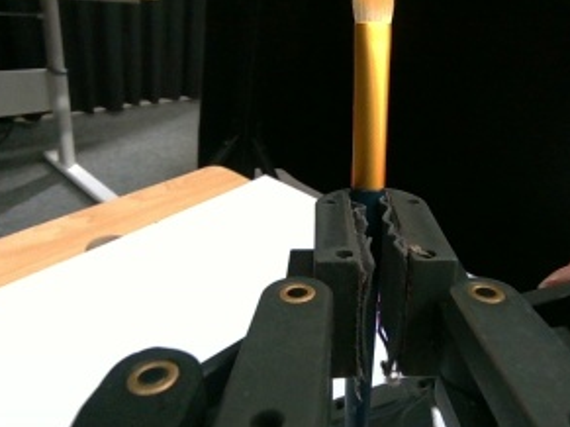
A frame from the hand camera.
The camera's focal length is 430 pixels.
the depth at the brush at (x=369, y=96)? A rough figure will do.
around 3 inches
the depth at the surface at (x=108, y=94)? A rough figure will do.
around 91 inches
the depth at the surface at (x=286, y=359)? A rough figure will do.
around 2 inches
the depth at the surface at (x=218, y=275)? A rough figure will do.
around 18 inches
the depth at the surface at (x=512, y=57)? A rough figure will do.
around 37 inches
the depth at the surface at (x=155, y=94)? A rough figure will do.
around 99 inches
